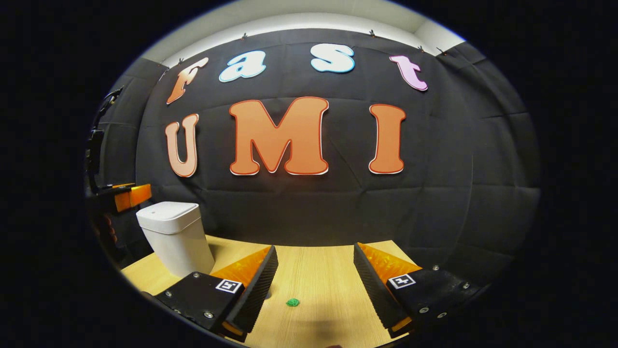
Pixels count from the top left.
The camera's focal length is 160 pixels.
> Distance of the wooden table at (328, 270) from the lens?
Roughly 45.4 centimetres.
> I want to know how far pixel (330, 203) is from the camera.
Roughly 56.4 centimetres.
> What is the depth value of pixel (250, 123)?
Roughly 48.0 centimetres.
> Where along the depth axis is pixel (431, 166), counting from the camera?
Roughly 53.0 centimetres.
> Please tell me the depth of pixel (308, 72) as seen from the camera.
Roughly 46.5 centimetres.
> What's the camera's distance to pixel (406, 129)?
Roughly 50.4 centimetres.
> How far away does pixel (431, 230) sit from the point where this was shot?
Roughly 57.2 centimetres.
